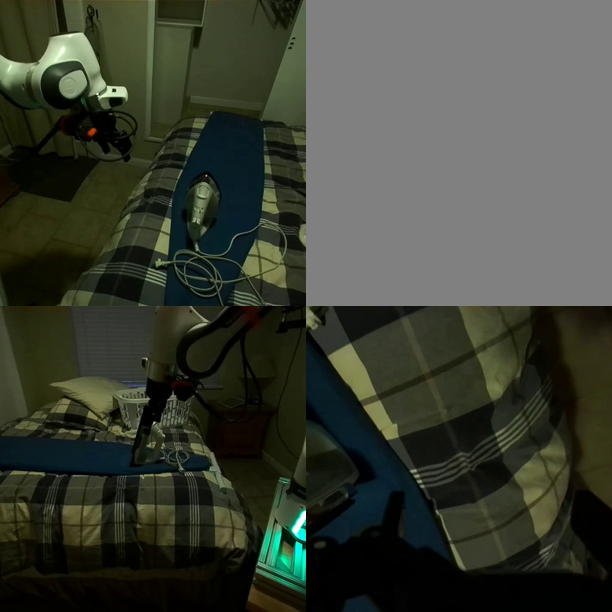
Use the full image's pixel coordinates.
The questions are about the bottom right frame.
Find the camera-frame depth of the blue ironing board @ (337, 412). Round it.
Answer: 44 centimeters
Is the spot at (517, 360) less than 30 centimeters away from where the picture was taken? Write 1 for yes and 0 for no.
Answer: 0
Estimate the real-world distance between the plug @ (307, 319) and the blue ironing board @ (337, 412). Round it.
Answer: 13 centimeters
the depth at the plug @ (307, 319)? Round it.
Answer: 37 centimeters
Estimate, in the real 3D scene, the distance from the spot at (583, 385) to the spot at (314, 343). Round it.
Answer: 83 centimeters
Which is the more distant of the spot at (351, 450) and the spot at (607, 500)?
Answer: the spot at (607, 500)
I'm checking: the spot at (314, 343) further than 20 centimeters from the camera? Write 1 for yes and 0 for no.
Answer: 1
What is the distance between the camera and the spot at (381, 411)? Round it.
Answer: 44 centimeters
